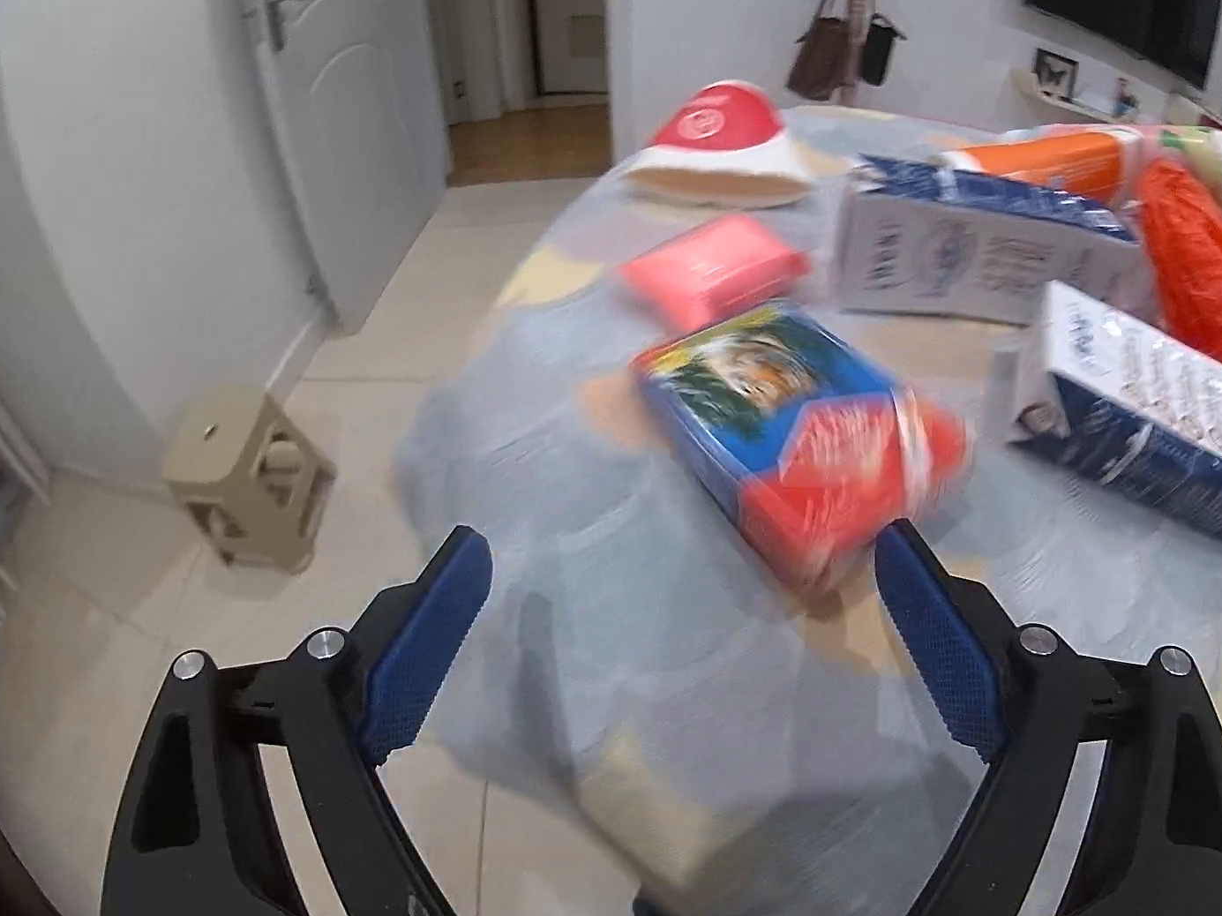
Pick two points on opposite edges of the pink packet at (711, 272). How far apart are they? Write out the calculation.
True size ~ 5.9 cm
Opposite edges: (642, 301), (785, 242)
Size in the image = sqrt((785 - 642)**2 + (301 - 242)**2) = 155 px
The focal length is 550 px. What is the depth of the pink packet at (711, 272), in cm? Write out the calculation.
Depth = focal length * true size / size in the image = 550 * 5.9 / 155 = 20.9 cm
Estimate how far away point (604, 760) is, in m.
0.103
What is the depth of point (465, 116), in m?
2.737
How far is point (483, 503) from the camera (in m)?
0.156
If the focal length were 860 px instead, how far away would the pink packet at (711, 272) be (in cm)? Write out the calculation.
Depth = focal length * true size / size in the image = 860 * 5.9 / 155 = 32.7 cm
